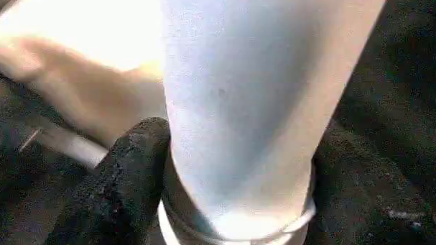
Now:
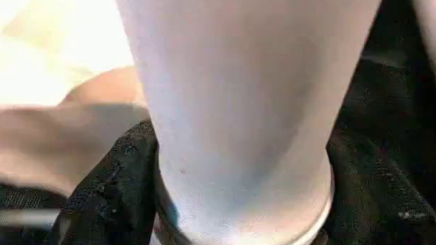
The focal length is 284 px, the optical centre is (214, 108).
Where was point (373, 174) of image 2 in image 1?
on the gripper
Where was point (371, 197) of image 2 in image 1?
on the gripper
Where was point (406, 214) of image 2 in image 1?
on the gripper
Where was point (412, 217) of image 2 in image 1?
on the gripper
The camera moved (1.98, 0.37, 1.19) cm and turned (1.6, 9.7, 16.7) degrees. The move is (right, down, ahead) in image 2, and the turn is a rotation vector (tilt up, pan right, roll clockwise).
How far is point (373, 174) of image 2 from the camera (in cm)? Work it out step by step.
Same point in image 1: it moves with the camera, so can't triangulate
Estimated depth ≈ 6.9 cm
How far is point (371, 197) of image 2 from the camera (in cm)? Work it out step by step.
Same point in image 1: it moves with the camera, so can't triangulate
Estimated depth ≈ 6.5 cm
